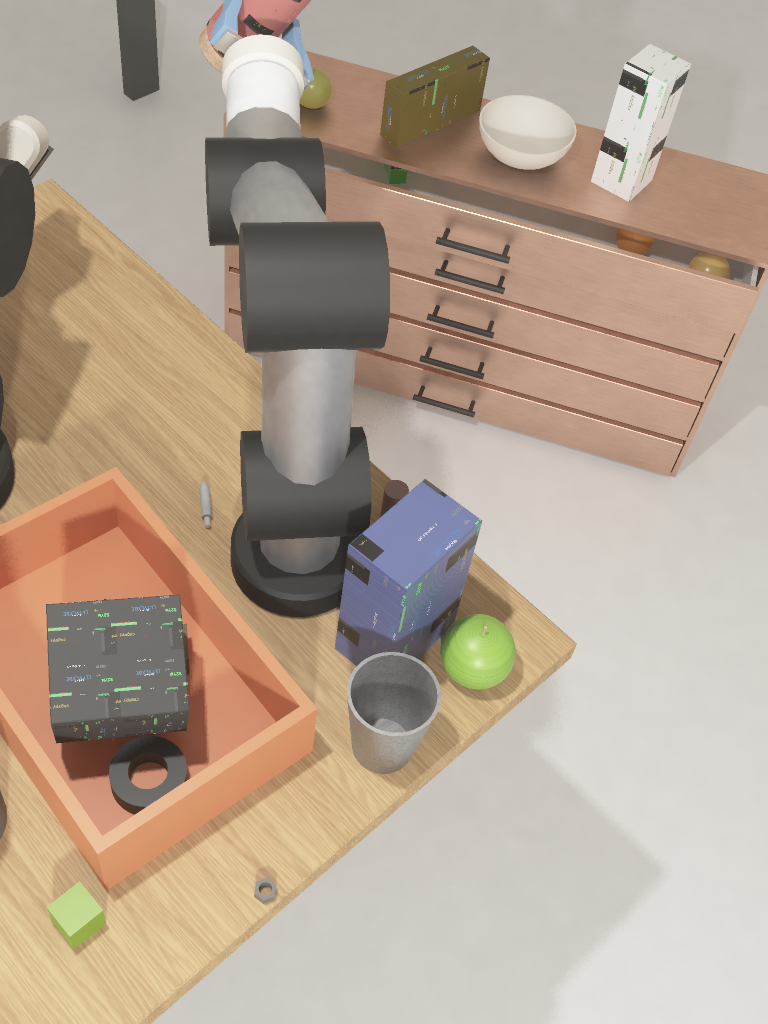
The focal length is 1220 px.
* **the cup @ (x=392, y=707) z distance from camera:** 104 centimetres
* **pixel (x=90, y=510) z distance from camera:** 110 centimetres
* **the box @ (x=406, y=576) z distance from camera:** 95 centimetres
